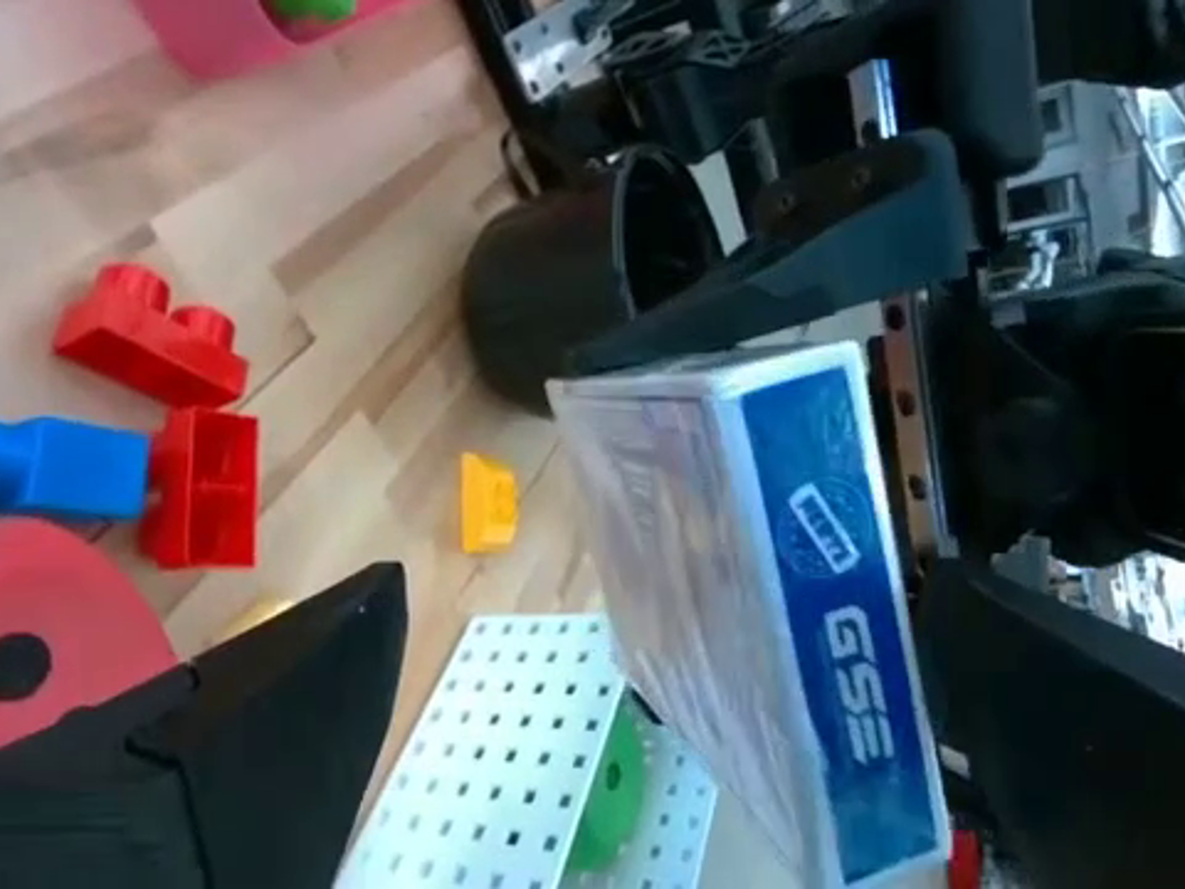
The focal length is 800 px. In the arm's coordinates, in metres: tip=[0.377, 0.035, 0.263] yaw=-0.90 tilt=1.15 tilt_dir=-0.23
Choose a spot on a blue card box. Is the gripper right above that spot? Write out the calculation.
Blue card box: pixel (791, 593)
Where the gripper would land: (672, 591)
Error right in the picture ≈ -0.008 m (measured in the arm's xy plane; from this camera angle, the point appears right of the landing spot)
Error up in the picture ≈ -0.002 m
Picture right, in the arm's axes = (cos(yaw), sin(yaw)) = (cos(-0.90), sin(-0.90)) = (0.622, -0.783)
Picture up, in the arm's axes = (-sin(yaw), cos(yaw)) = (0.783, 0.622)
Move = error right × picture right + error up × picture up = -0.008 × (0.622, -0.783) + (-0.002) × (0.783, 0.622) = (-0.007, 0.005) m
New position = tip + move = (0.377, 0.035) + (-0.007, 0.005) = (0.370, 0.040) m
Distance to move = √((-0.007)² + 0.005²) = 0.009 m
Lined up (within 0.02 m)? 0.009 < 0.02, so yes
